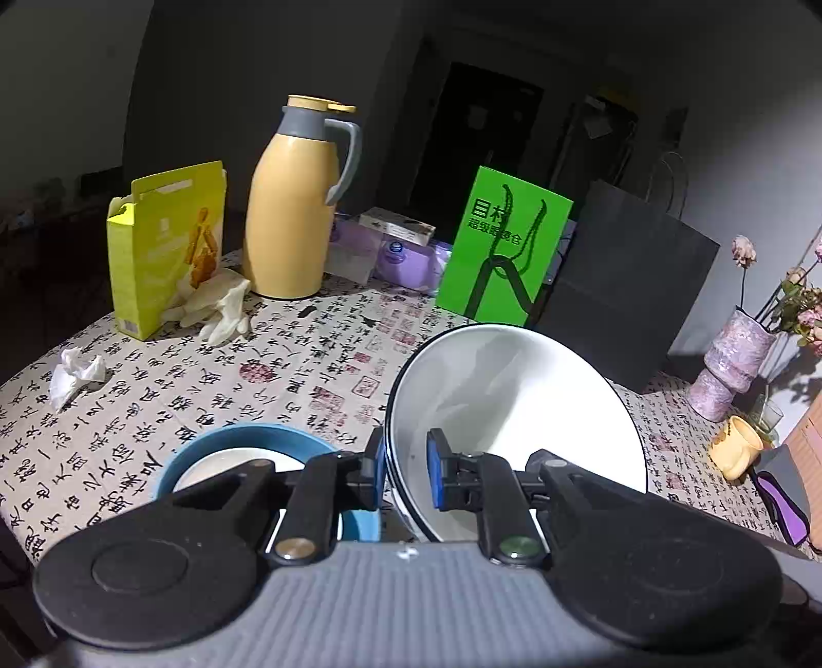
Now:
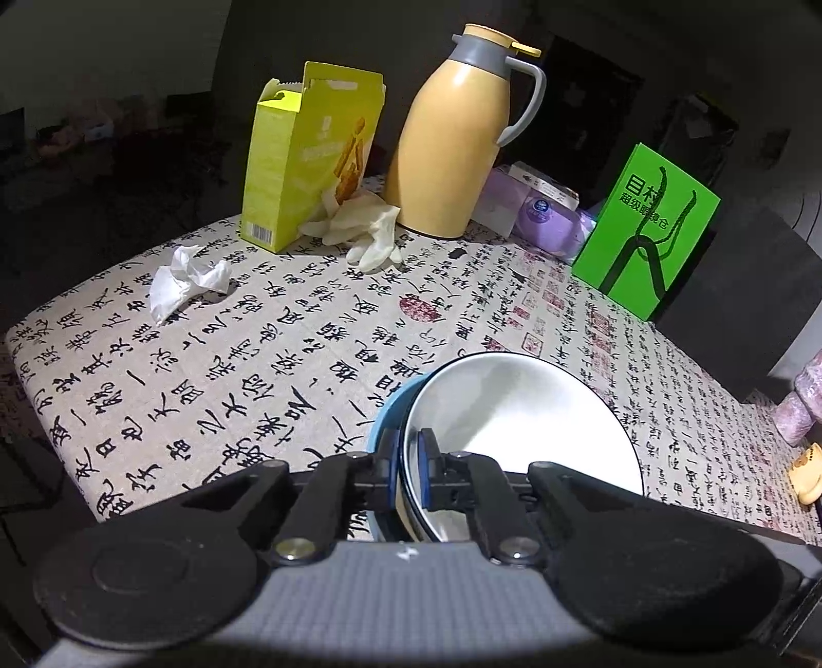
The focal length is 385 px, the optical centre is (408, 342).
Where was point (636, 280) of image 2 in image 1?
[499, 299]
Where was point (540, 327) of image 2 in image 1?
[380, 368]
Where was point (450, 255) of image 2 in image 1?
[299, 314]
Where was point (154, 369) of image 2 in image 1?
[55, 447]
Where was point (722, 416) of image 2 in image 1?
hidden
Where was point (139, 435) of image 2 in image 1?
[47, 495]
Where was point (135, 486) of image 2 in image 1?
[46, 529]
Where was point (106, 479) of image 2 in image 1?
[29, 526]
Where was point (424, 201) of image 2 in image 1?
[272, 269]
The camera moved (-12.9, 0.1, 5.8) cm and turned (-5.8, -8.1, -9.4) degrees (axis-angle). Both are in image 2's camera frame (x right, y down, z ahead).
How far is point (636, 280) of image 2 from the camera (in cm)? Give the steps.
Same point in image 1: (499, 299)
Lens distortion: too large to triangulate
Depth ~ 60.1 cm
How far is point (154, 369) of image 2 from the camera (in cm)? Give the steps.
Same point in image 1: (55, 447)
Lens distortion: too large to triangulate
Depth ~ 23.5 cm
